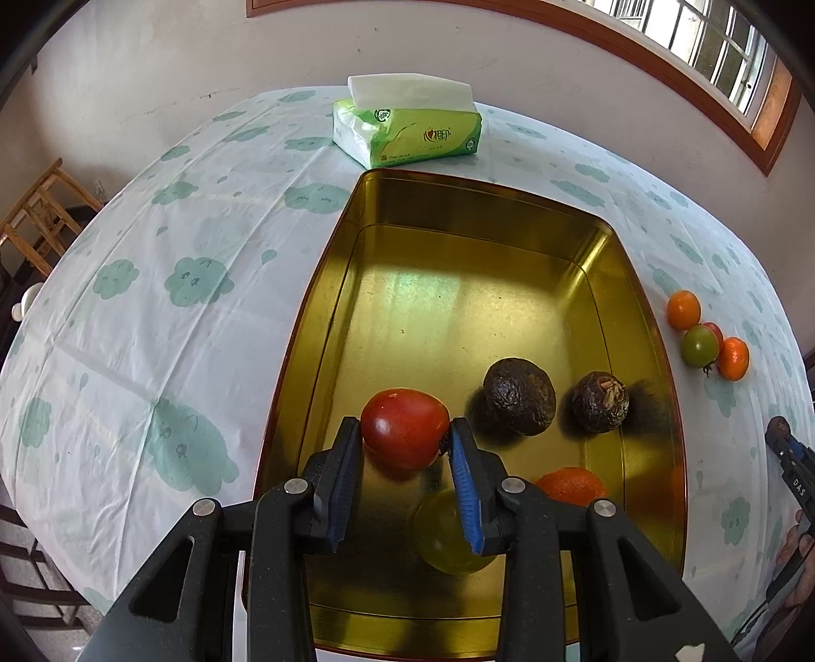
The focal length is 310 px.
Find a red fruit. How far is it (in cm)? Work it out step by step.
Position in the image: (406, 423)
Opposite edges: (361, 413), (440, 442)
Apparent size = √((440 − 361)² + (442 − 413)²) = 84 px
Physical size ≈ 3.2 cm
Depth = focal length × physical size / apparent size = 310 × 3.2 / 84 = 11.8 cm
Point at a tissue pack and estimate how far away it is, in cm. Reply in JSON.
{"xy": [411, 118], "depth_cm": 23.0}
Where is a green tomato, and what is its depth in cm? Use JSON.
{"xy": [439, 541], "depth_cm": 9.5}
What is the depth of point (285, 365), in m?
0.103
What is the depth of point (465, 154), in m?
0.295
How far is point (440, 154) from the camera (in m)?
0.274
